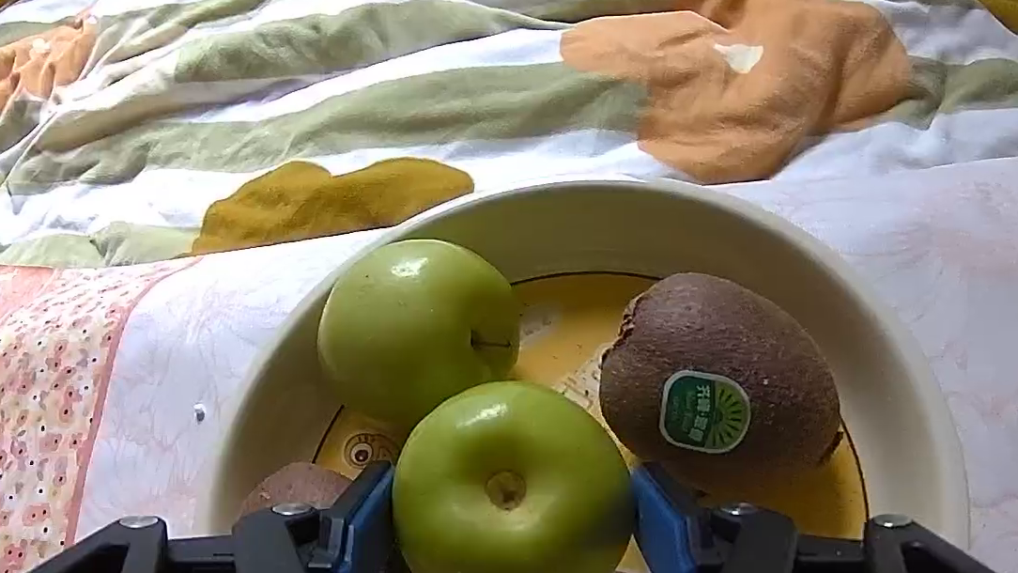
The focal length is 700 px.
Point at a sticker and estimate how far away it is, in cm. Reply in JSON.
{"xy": [725, 382], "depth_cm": 15.2}
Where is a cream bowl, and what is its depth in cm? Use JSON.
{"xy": [903, 335], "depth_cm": 15.8}
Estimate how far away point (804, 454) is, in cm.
15.3
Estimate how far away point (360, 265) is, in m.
0.188
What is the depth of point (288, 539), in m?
0.090
